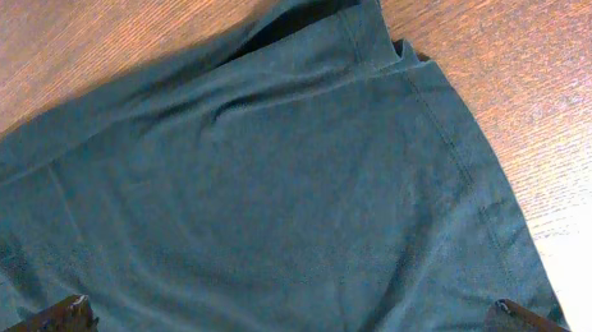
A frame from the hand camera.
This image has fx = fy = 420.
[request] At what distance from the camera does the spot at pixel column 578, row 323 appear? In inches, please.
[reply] around 11.3 in
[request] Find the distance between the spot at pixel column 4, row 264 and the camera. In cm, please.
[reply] around 43.6 cm
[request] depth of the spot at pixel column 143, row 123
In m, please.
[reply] around 0.352 m
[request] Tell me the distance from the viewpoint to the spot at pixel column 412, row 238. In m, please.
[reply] around 0.306 m
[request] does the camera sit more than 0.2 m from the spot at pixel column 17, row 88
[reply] yes
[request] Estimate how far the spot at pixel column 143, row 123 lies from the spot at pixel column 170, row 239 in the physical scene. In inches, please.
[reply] around 4.2 in
